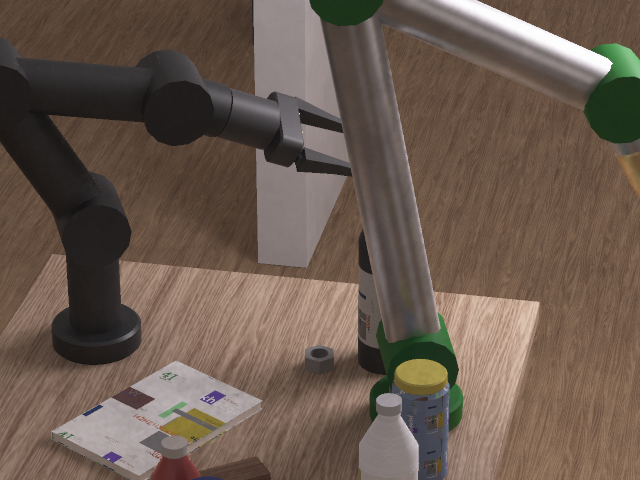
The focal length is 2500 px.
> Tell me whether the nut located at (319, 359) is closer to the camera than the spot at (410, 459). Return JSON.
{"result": false}
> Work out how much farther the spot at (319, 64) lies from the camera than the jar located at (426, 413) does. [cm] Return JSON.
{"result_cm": 193}
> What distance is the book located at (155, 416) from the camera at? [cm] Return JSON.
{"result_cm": 323}
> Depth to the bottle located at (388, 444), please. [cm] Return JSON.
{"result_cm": 289}
